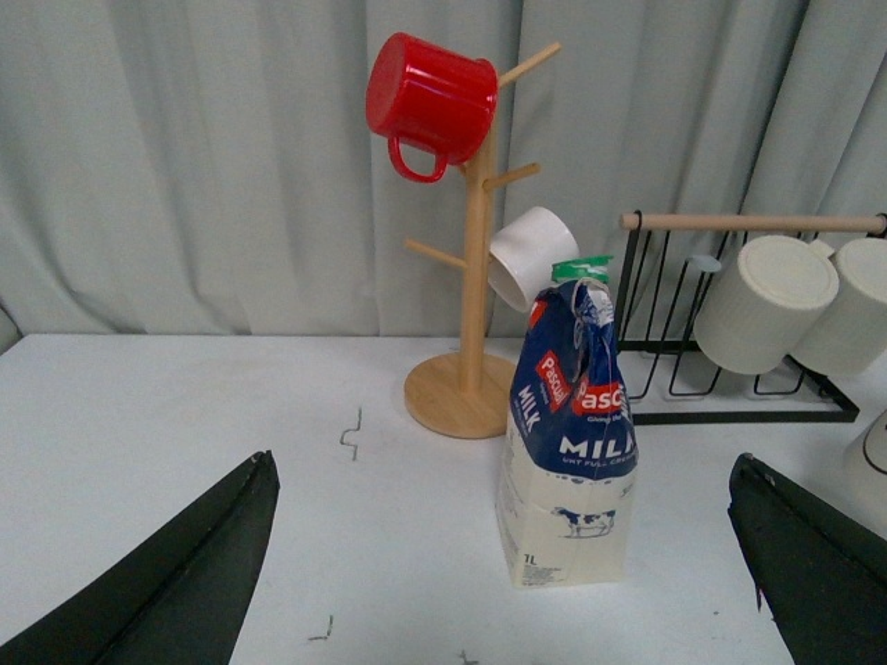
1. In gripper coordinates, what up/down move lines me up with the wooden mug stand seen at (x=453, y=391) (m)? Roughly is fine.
0.24 m down.
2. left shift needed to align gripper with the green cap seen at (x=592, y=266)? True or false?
False.
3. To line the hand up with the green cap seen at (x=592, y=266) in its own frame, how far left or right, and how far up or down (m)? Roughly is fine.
0.07 m right and 0.04 m down.
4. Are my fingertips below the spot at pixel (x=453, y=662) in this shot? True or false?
False.
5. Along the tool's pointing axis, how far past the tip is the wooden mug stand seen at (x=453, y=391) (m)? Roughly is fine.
0.36 m.
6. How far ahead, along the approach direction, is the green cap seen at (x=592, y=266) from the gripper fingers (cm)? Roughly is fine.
20 cm.
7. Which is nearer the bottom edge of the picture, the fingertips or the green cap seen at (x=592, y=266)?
The fingertips.
